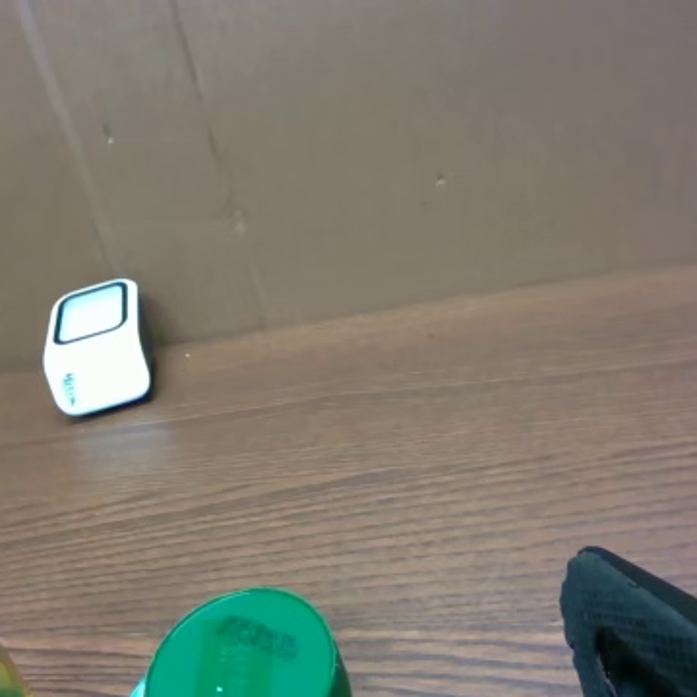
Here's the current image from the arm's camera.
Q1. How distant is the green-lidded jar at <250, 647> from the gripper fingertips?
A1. about 132 millimetres

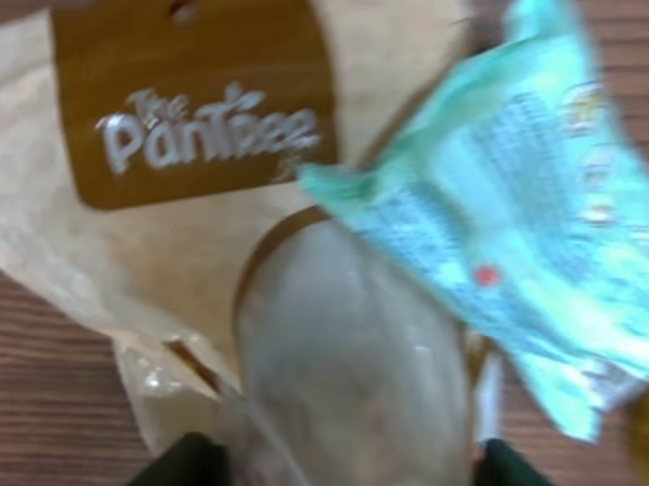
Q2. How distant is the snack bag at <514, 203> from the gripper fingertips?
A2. about 88 millimetres

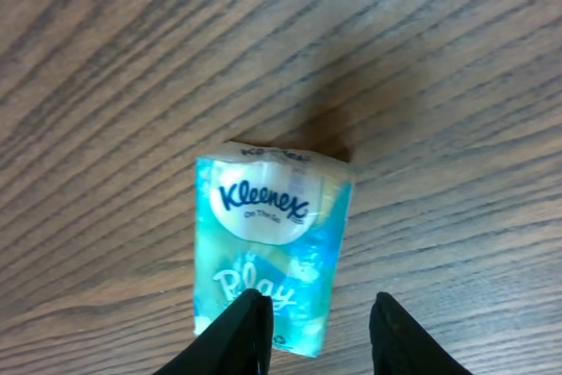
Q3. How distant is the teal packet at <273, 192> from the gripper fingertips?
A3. about 37 millimetres

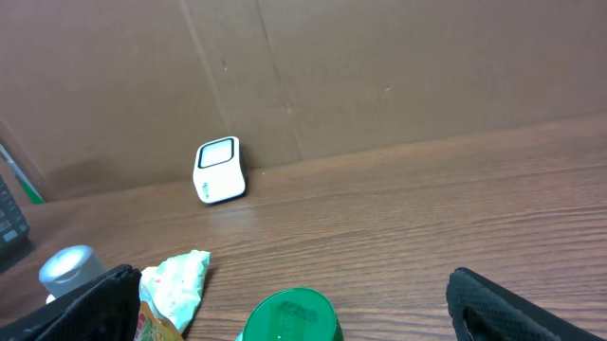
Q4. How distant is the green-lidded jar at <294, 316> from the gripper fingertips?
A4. about 132 millimetres

